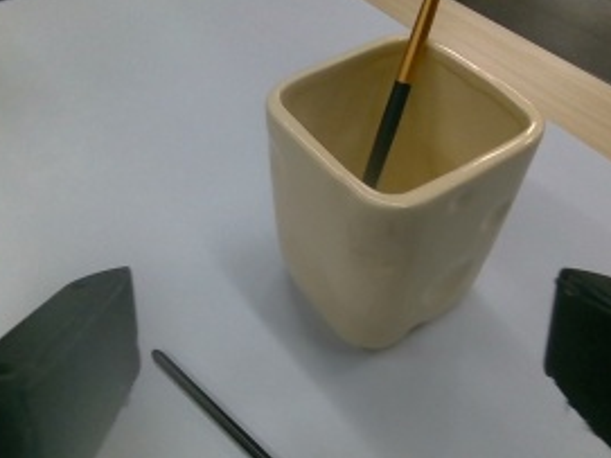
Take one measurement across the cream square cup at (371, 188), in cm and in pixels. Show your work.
Actual size ≈ 12.7 cm
Edges: (313, 305), (441, 49)
Size in the image = √((441 - 313)² + (305 - 49)²) = 286 px
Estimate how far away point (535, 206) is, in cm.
29.4
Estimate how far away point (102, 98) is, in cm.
37.1
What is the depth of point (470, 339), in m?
0.244
